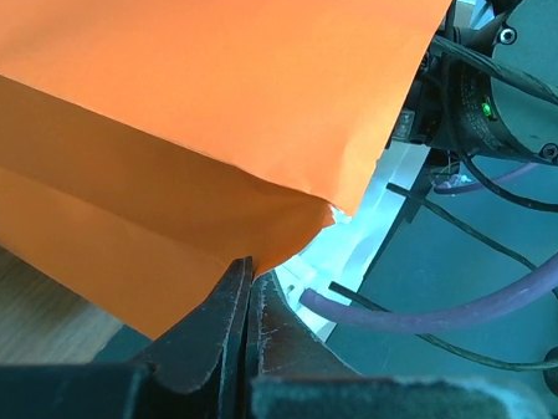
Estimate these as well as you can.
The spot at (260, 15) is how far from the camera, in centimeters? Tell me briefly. The z-distance from the camera to the spot at (260, 15) is 15.6 centimeters.
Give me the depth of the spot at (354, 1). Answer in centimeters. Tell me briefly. In camera coordinates, the spot at (354, 1) has a depth of 15.8 centimeters.
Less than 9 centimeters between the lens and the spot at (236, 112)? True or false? False
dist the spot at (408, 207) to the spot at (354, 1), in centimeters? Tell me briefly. Going straight from the spot at (408, 207) to the spot at (354, 1) covers 39.9 centimeters.
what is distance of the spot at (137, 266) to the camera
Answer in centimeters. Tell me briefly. From the lens, the spot at (137, 266) is about 18.4 centimeters away.
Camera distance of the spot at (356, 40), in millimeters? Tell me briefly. From where the picture was taken, the spot at (356, 40) is about 148 millimeters away.
